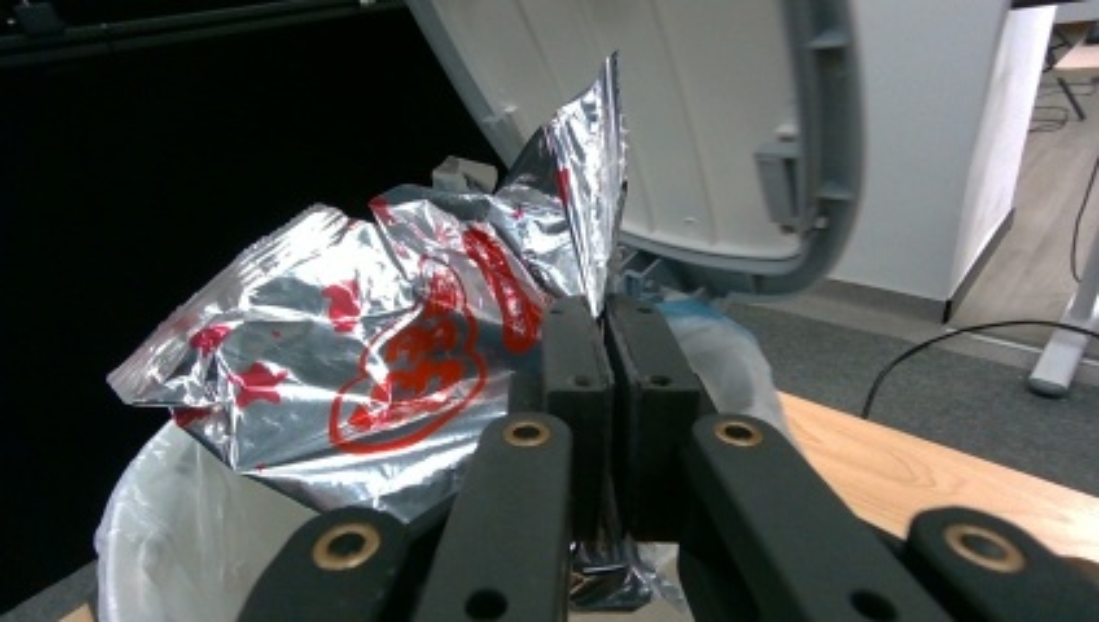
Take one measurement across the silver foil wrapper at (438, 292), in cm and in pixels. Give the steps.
Real size ≈ 11.0 cm
Edges: (236, 470), (623, 130)
Size in the image = √((623 − 236)² + (470 − 130)²) = 515 px
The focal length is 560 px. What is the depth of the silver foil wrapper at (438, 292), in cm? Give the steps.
Depth = focal length × real size ÷ size in the image = 560 × 11.0 ÷ 515 = 12.0 cm
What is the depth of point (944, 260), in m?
1.504
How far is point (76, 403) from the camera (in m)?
0.864
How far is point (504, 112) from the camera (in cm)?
26.2
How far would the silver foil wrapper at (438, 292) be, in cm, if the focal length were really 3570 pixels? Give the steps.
Depth = focal length × real size ÷ size in the image = 3570 × 11.0 ÷ 515 = 76.3 cm
